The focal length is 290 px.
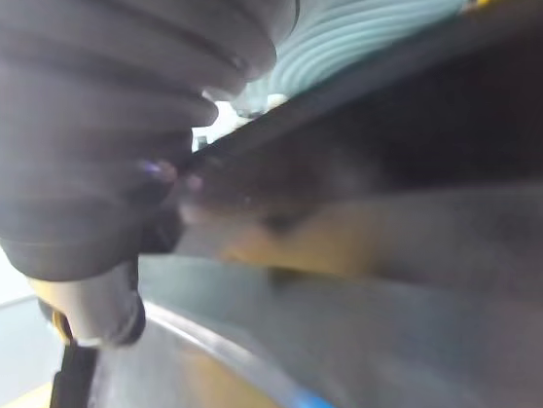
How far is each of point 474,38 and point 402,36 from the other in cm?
1.7

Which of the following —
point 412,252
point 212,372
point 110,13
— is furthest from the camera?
point 212,372

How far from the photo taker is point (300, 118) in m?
0.066

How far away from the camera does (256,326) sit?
0.080 m

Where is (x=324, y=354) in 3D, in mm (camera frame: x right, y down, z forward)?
(12, 34, 67)

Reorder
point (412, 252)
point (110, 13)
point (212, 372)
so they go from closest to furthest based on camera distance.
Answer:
point (110, 13)
point (412, 252)
point (212, 372)

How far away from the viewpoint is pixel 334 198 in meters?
0.072

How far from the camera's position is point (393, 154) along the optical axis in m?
0.062

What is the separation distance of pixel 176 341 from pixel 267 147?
73 millimetres

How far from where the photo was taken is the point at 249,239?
8.4 centimetres

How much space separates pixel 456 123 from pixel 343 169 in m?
0.022

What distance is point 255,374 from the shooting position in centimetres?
7.6

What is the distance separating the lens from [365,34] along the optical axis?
0.208 ft

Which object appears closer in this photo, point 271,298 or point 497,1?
point 497,1

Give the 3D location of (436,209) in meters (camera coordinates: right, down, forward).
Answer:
(0.034, 0.001, 0.062)

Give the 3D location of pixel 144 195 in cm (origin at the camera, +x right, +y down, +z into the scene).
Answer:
(-2.6, -0.2, 6.0)

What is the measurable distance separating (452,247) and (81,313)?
0.085 metres

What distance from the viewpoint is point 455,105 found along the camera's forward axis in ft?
0.180

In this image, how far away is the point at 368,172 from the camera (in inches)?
2.64

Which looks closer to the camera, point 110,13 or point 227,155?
point 110,13

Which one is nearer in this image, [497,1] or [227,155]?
[497,1]

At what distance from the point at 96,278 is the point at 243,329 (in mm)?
40
